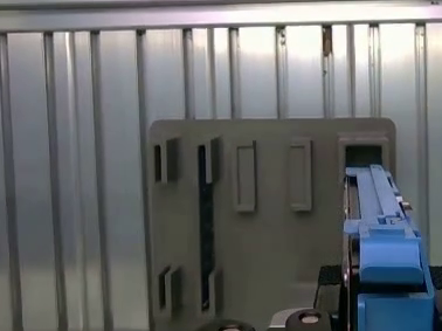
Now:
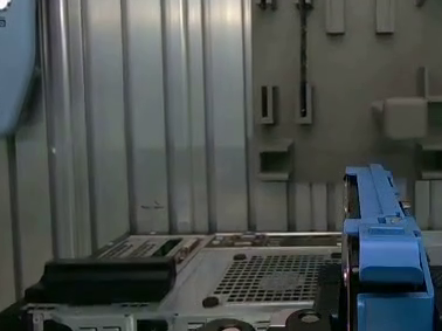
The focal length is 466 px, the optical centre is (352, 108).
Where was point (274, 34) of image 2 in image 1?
[177, 209]
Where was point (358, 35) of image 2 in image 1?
[272, 212]
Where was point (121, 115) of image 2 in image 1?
[7, 296]
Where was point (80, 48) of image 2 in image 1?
out of view
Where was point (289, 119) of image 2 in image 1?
[192, 308]
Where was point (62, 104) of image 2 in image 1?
out of view
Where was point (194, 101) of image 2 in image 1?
[91, 280]
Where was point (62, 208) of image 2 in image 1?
out of view
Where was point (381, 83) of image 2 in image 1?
[300, 264]
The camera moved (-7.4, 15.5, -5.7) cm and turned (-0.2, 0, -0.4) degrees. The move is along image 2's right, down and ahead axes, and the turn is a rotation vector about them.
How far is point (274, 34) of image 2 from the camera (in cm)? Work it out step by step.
In image 1: (177, 209)
Lens distortion: small
Corrected for the turn = (177, 209) rotated by (0.2, 0, 0.4) degrees = (176, 206)
Parallax in y = 206 - 34 = 172 px
Pixels from centre = 206 - 108 = 98 px
Depth = (focal length * move down - pixels from centre * move ahead) / parallax = (466 * 15.5 - 98 * (-5.7)) / 172 = (7223 - (-558.6)) / 172 = 7781.6 / 172 = 45.2 cm
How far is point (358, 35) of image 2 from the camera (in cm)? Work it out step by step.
In image 1: (272, 212)
Lens distortion: small
Corrected for the turn = (272, 212) rotated by (0.2, 0, 0.4) degrees = (271, 210)
Parallax in y = 210 - 35 = 175 px
Pixels from centre = 210 - 108 = 102 px
Depth = (focal length * move down - pixels from centre * move ahead) / parallax = (466 * 15.5 - 102 * (-5.7)) / 175 = (7223 - (-581.4)) / 175 = 7804.4 / 175 = 44.6 cm
